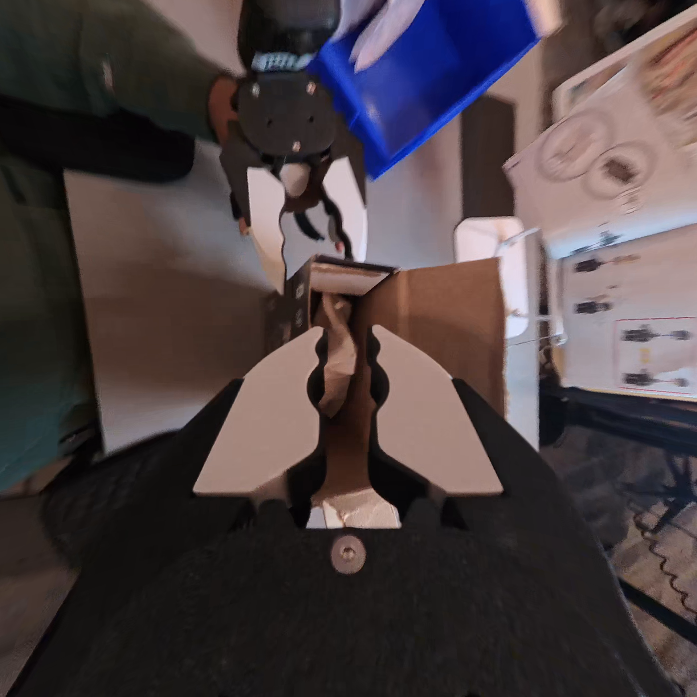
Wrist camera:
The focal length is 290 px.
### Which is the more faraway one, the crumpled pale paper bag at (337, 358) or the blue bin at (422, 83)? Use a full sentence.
Depth comparison of the crumpled pale paper bag at (337, 358) and the blue bin at (422, 83): the farther is the blue bin.

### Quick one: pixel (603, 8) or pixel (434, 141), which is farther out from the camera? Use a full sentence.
Of pixel (434, 141) and pixel (603, 8), the more distant from the viewpoint is pixel (603, 8).

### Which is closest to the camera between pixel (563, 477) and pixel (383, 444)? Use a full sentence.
For pixel (563, 477) versus pixel (383, 444), closer to the camera is pixel (383, 444).

